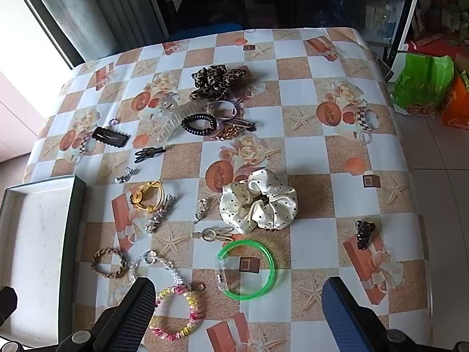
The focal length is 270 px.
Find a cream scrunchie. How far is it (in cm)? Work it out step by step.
Pixel: (243, 208)
Edge pixels: (220, 206), (296, 195)
Apparent span = sqrt((296 - 220)^2 + (206 - 195)^2) = 77 px
Physical span: about 9.4 cm
Depth = focal length * physical span / apparent span = 270 * 9.4 / 77 = 33.0 cm
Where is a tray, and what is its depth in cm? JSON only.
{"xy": [33, 257], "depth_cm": 37.5}
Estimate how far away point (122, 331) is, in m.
0.084
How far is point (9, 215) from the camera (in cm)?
40.6
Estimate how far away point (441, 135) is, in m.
0.965
